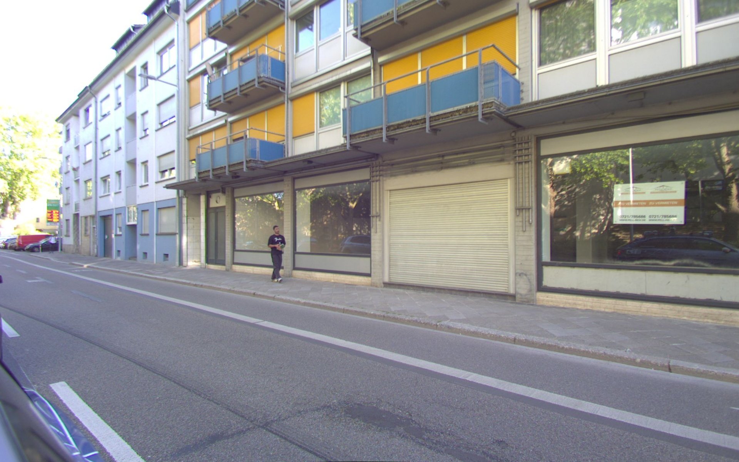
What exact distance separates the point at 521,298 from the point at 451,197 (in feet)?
8.91

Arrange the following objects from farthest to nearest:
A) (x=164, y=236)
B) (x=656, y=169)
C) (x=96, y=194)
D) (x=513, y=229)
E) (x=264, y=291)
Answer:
(x=96, y=194) > (x=164, y=236) > (x=656, y=169) > (x=264, y=291) > (x=513, y=229)

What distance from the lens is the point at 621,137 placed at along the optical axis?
6891mm

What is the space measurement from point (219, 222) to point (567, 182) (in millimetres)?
13389

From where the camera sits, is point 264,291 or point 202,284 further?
point 202,284

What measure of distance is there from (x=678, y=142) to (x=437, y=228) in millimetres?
4766

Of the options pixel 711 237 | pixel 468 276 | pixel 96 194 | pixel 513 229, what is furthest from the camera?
pixel 96 194

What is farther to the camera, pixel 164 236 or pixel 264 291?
pixel 164 236

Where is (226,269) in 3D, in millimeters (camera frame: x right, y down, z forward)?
(-5656, 1596, 15831)

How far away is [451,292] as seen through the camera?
30.0ft

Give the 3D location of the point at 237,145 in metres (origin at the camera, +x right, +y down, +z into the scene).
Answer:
(-4.18, -2.71, 12.72)

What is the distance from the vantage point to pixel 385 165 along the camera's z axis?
10.5 meters

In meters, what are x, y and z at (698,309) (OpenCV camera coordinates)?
(5.36, 1.25, 6.16)

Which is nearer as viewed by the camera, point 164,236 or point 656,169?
point 656,169

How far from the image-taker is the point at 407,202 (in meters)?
9.98

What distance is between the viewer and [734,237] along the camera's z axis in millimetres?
15951

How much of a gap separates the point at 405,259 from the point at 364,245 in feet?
39.5

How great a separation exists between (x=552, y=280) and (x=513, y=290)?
815mm

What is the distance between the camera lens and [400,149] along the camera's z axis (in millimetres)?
9925

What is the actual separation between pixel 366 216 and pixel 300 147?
31.6 feet

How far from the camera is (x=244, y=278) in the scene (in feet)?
44.3

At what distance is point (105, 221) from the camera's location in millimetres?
28704

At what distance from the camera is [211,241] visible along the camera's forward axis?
16977 mm
